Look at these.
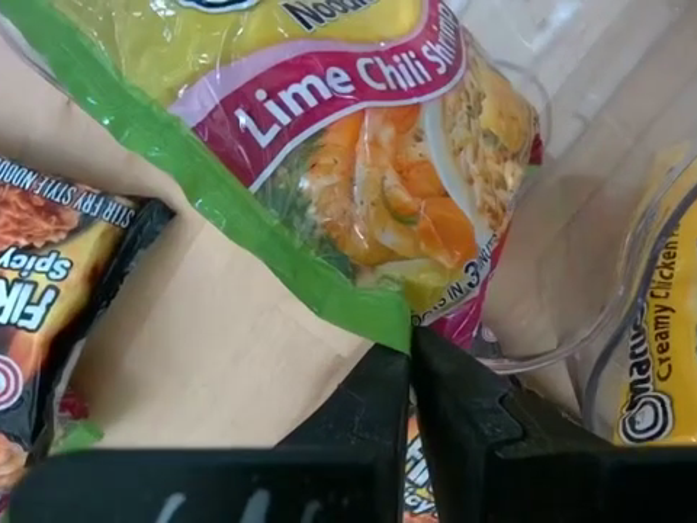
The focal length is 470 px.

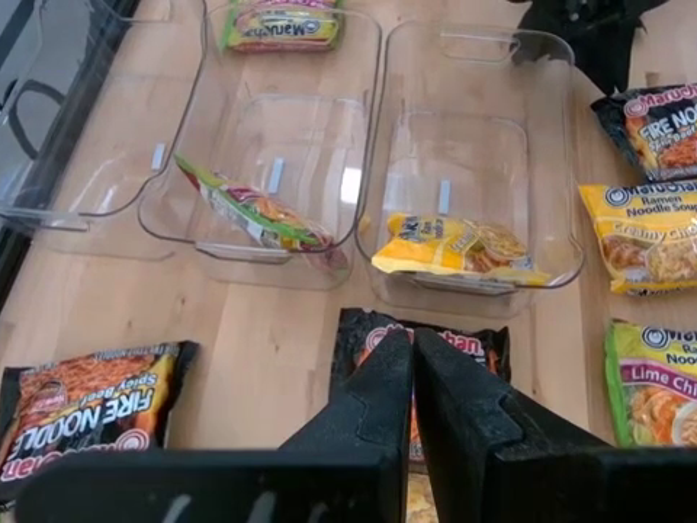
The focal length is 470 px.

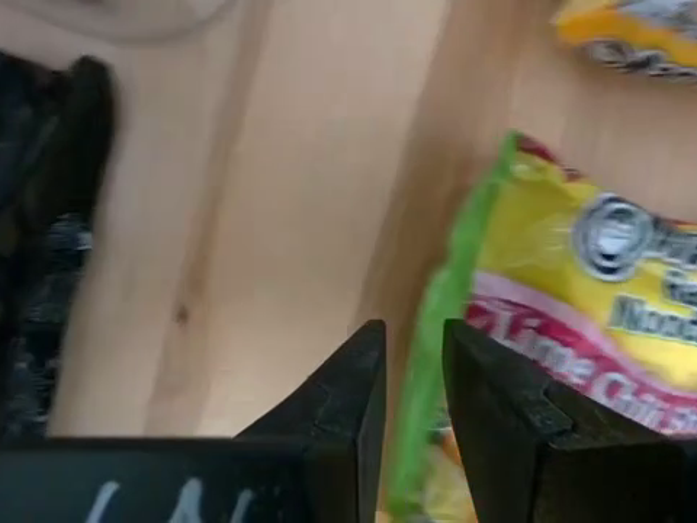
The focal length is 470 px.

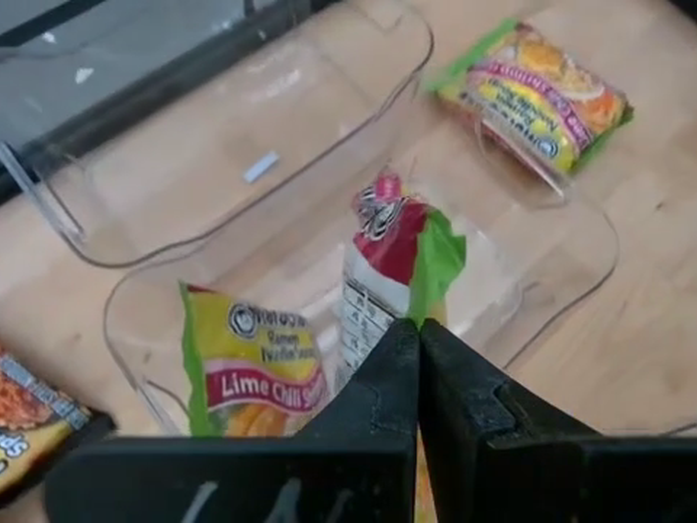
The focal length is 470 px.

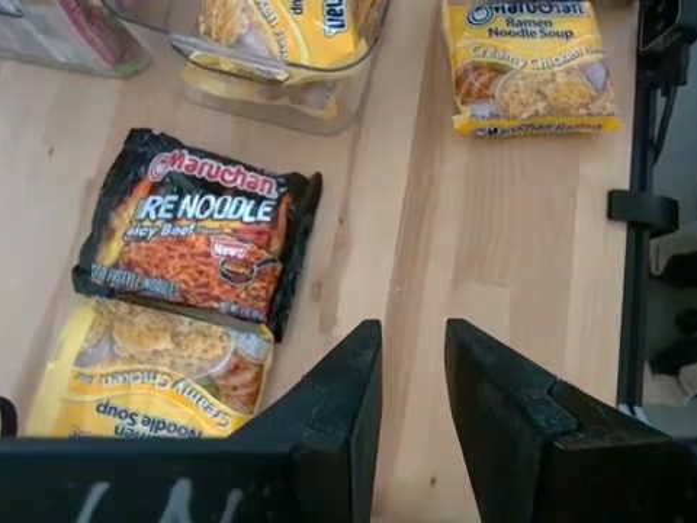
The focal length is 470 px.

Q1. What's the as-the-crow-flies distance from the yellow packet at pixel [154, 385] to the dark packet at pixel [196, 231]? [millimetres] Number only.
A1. 103

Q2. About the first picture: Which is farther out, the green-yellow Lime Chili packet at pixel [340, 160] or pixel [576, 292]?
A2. pixel [576, 292]

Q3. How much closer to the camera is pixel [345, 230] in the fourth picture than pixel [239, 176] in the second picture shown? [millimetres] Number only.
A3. 130

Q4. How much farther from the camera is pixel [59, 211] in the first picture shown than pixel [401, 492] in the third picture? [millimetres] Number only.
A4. 78

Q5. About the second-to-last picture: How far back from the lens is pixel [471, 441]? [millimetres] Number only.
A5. 63

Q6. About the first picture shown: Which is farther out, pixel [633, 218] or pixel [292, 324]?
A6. pixel [292, 324]

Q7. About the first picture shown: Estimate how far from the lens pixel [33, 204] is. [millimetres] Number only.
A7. 207

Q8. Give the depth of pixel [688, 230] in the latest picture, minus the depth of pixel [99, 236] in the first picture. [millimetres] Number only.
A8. 894

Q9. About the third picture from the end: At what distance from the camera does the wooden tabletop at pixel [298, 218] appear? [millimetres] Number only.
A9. 123

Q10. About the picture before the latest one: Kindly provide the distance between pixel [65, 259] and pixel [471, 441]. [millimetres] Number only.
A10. 375

